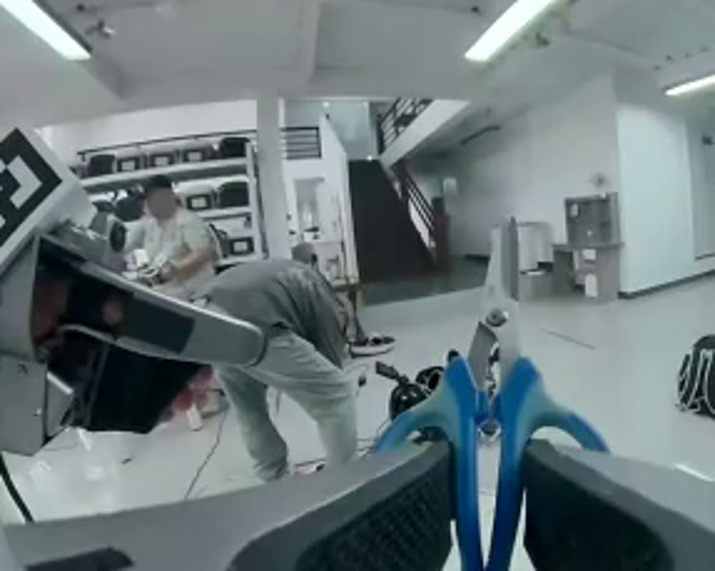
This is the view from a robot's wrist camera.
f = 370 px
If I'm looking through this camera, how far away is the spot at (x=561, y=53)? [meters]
2.947 meters
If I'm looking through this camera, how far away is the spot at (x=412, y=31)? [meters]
2.785 meters
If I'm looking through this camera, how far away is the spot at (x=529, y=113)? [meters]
4.456 meters
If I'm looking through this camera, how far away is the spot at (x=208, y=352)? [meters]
0.206 meters
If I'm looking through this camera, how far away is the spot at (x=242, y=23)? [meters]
2.656 meters
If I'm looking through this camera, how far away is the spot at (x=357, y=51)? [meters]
3.138 meters
